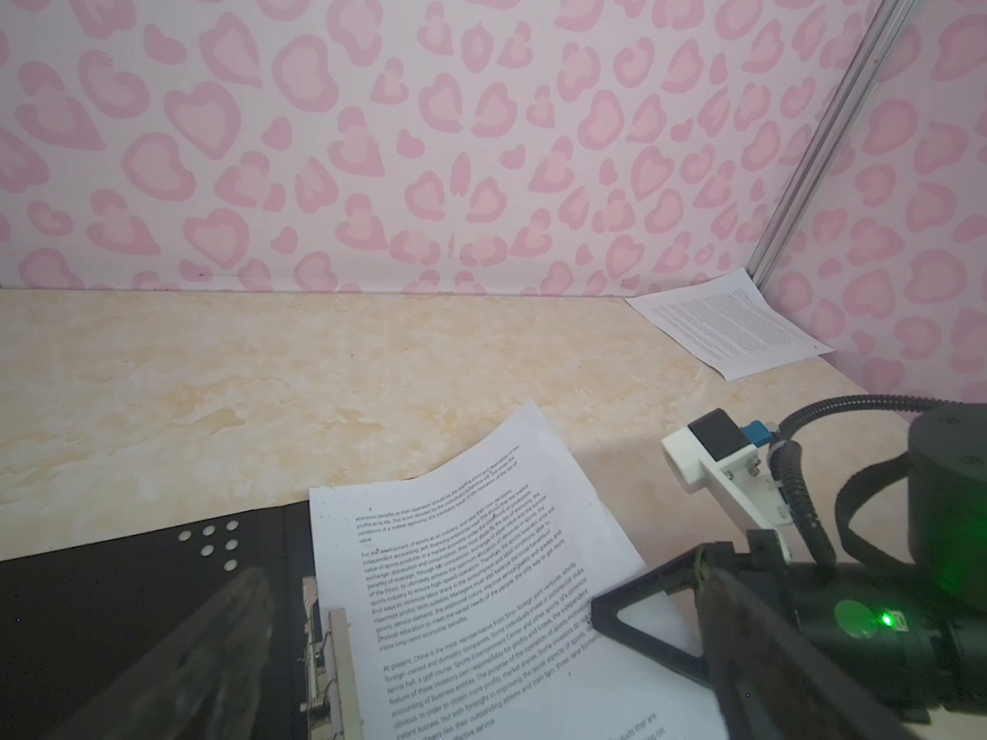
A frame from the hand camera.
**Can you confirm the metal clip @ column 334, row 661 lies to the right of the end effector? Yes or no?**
No

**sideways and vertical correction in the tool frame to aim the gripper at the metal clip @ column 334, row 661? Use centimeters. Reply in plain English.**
The sideways and vertical offset from the gripper's axis to the metal clip @ column 334, row 661 is 8.0 centimeters to the left and 17.7 centimeters down.

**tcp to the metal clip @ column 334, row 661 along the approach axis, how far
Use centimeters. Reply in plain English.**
Along the gripper's pointing direction, the metal clip @ column 334, row 661 lies ahead of the fingertips by 8.9 centimeters.

